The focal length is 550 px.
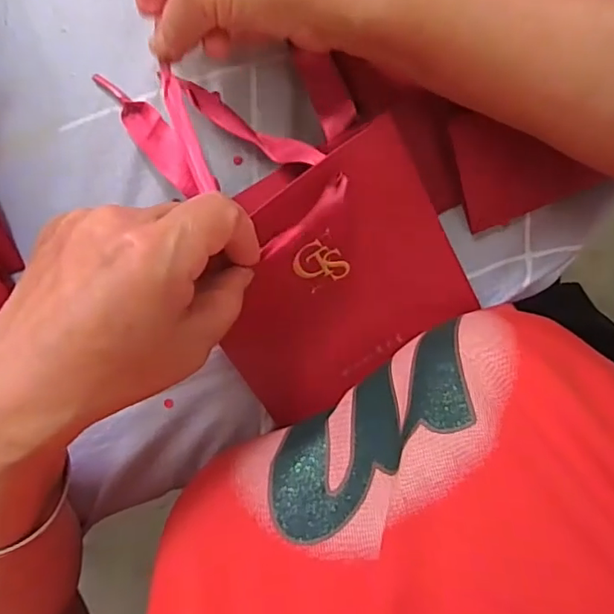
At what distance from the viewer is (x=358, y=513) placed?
9.64 inches

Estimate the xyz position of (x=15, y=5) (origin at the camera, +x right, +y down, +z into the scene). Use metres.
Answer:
(-0.159, -0.165, 0.298)

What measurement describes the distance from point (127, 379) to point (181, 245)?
54 millimetres

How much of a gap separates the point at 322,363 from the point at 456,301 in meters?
0.086

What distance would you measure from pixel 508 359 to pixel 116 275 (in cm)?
16.9

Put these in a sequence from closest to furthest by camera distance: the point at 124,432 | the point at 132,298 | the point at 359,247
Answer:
the point at 132,298, the point at 359,247, the point at 124,432

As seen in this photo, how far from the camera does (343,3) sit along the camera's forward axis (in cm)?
21.6

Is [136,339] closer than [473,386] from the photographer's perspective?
Yes

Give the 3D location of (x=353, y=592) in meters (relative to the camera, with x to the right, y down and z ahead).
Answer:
(0.018, 0.108, 0.213)

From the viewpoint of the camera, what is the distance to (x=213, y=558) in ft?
0.834

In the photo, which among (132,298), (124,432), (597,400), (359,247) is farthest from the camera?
(124,432)

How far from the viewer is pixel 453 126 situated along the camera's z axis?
28.1 cm

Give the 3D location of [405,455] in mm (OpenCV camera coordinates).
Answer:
(42, 63, 234)

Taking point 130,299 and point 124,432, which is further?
point 124,432

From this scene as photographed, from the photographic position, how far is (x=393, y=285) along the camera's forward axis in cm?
30.7

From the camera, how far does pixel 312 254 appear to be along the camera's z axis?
28.9 cm

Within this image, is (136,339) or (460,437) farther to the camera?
(460,437)

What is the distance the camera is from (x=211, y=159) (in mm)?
309

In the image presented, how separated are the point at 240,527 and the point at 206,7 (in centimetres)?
23.1

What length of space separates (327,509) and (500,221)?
0.191m

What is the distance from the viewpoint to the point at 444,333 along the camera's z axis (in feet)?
0.905

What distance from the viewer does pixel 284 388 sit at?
31.3 centimetres

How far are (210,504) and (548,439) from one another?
16.1 centimetres
